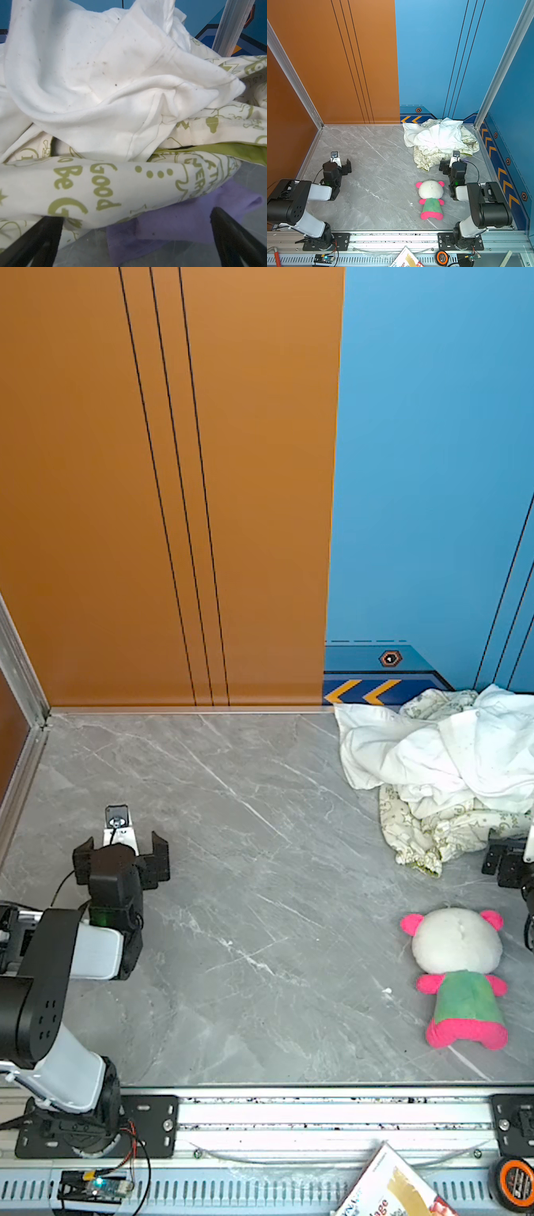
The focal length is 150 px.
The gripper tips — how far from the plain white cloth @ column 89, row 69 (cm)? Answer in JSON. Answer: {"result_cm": 10.5}
